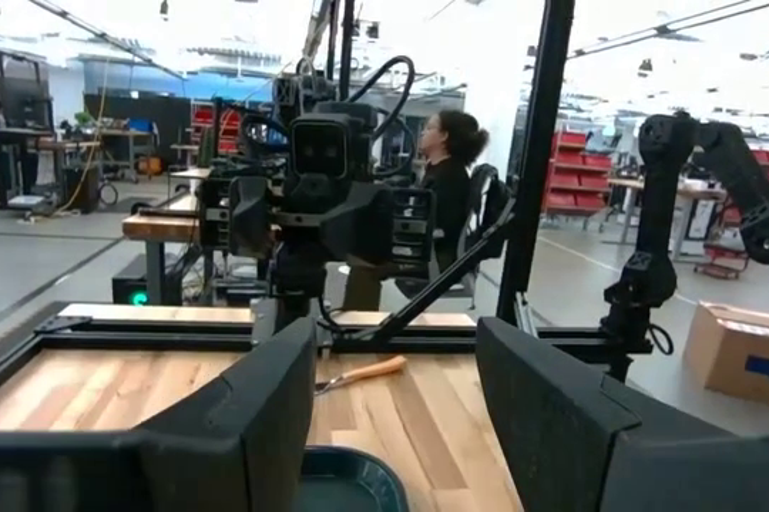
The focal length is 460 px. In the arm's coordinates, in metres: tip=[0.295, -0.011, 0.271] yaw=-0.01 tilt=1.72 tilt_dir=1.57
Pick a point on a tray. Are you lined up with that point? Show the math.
Tray: pixel (349, 484)
Going straight down, the gripper lands: below the picture
Gap right in the picture ≈ -0.006 m
Gap up in the picture ≈ 0.298 m
Picture right, in the arm's axes = (cos(yaw), sin(yaw)) = (cos(-0.01), sin(-0.01)) = (1.000, -0.010)
Picture up, in the arm's axes = (-sin(yaw), cos(yaw)) = (0.010, 1.000)
Move = gap right · picture right + gap up · picture up = -0.006 · (1.000, -0.010) + 0.298 · (0.010, 1.000) = (-0.003, 0.298) m
Goal = tip + move = (0.295, -0.011) + (-0.003, 0.298) = (0.292, 0.287) m
Distance to move = √((-0.003)² + 0.298²) = 0.298 m
Lined up (within 0.02 m)? 0.298 ≥ 0.02, so no
